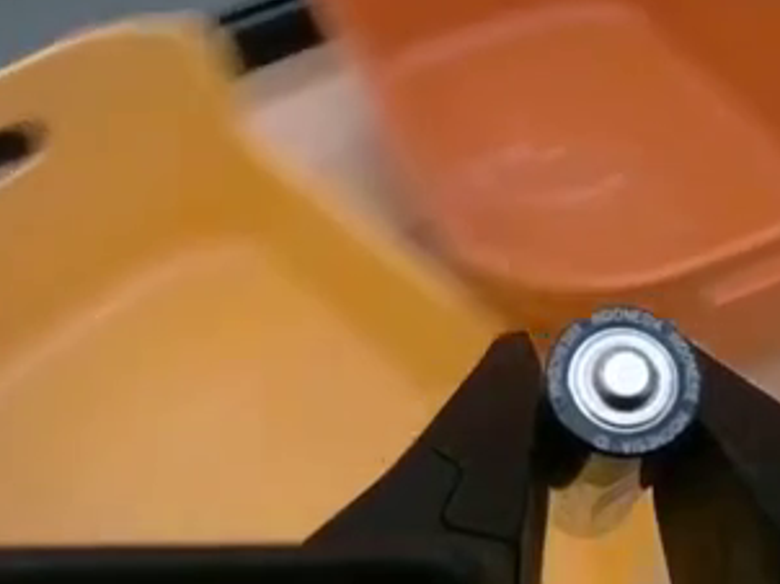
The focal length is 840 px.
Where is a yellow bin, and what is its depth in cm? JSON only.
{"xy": [52, 332], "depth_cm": 25.1}
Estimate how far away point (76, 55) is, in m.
0.223
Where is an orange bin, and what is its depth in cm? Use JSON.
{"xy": [683, 107], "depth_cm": 31.2}
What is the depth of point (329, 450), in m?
0.227
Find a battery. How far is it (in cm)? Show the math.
Pixel: (621, 370)
Edge pixels: (556, 421), (690, 421)
Apparent size = 690 - 556 = 134 px
Real size: about 1.2 cm
Depth = focal length * real size / apparent size = 840 * 1.2 / 134 = 7.5 cm
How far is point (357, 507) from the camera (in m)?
0.064
